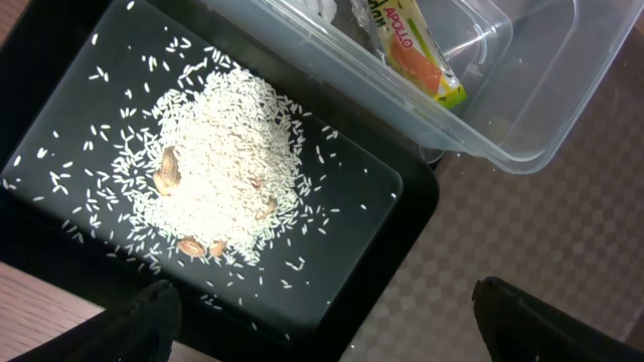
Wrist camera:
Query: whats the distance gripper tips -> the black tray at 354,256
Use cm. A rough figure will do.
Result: 18
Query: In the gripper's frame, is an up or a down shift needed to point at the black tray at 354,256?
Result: down
